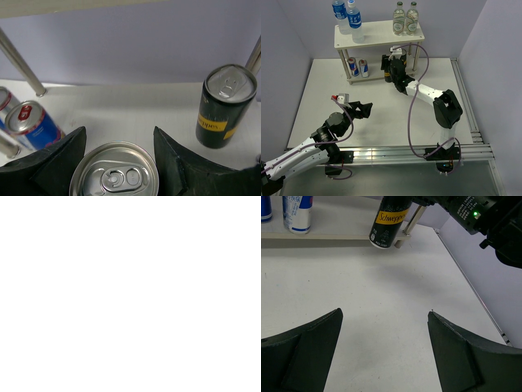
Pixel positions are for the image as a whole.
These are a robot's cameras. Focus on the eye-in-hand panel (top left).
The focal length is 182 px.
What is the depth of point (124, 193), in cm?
9.1
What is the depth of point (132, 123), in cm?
35.7
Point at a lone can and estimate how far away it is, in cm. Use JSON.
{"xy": [225, 108], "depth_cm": 20.2}
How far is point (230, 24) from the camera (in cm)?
30.8
